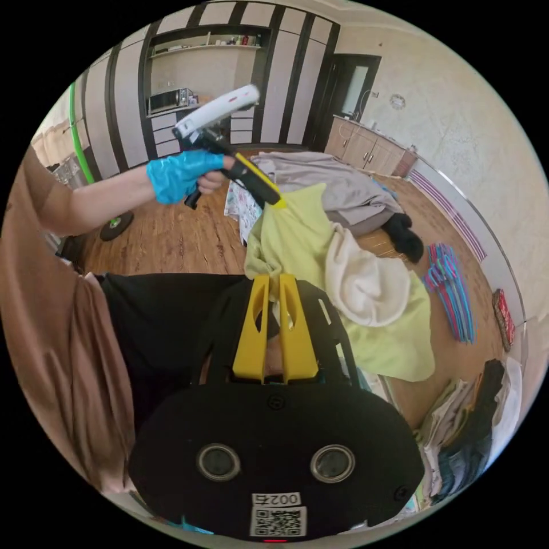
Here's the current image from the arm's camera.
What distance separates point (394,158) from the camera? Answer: Roughly 1250 millimeters.
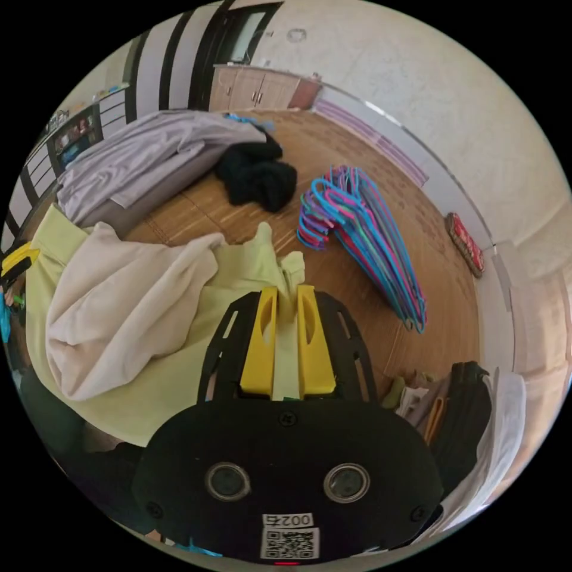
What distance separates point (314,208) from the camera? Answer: Roughly 279 millimeters.
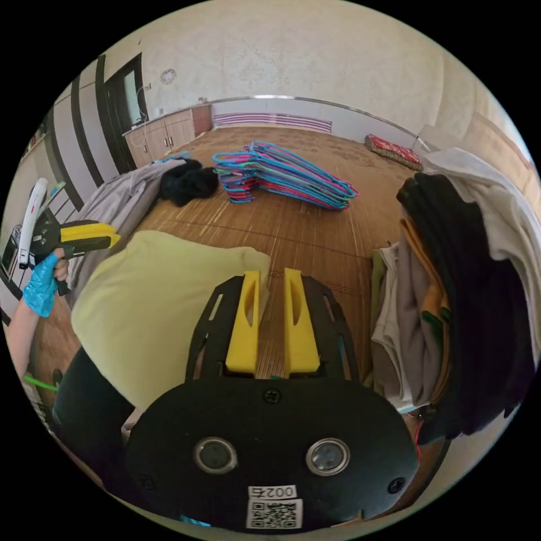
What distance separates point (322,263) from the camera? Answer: Roughly 340 millimeters.
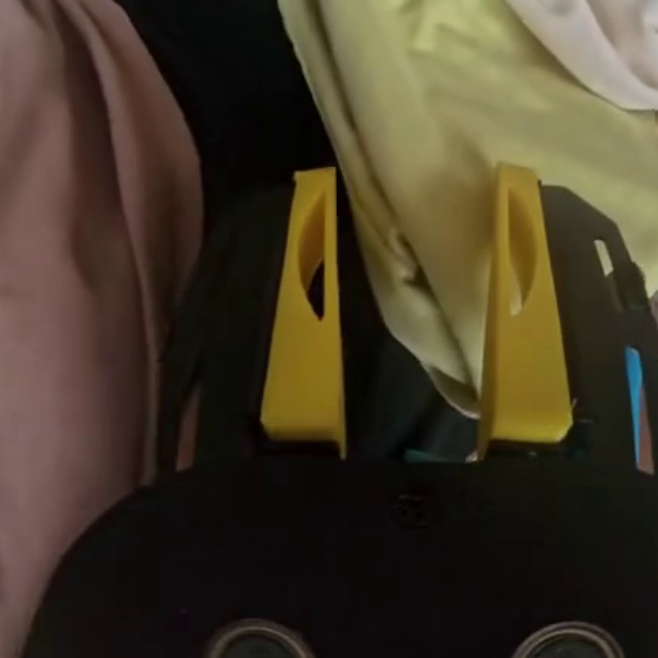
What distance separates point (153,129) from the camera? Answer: Roughly 191 millimeters.
